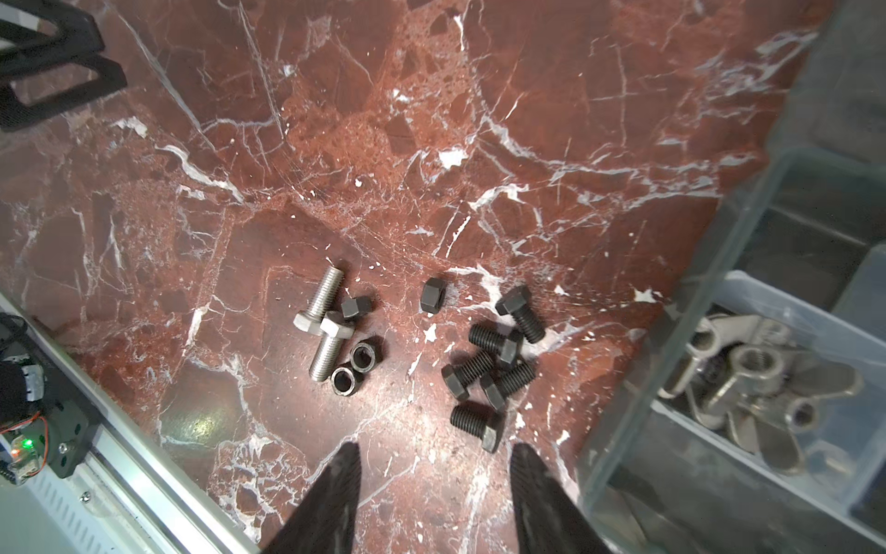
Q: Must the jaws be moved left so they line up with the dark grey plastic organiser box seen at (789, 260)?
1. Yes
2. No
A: 2. No
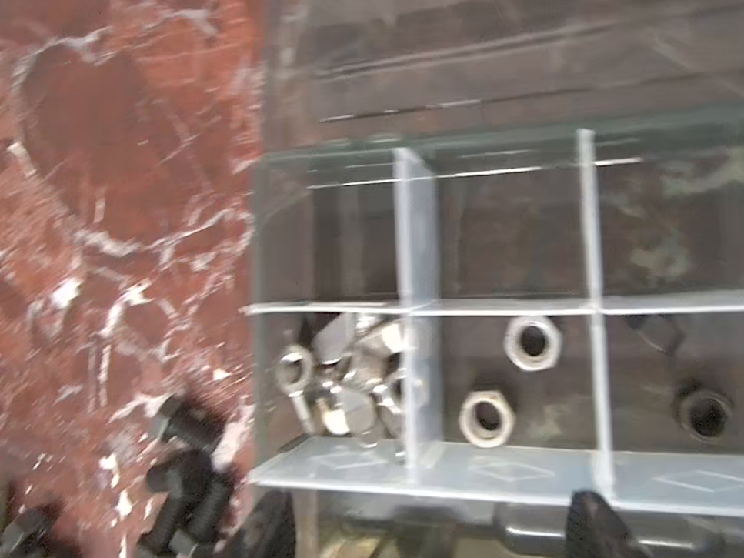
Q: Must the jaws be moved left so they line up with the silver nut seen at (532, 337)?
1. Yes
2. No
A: 2. No
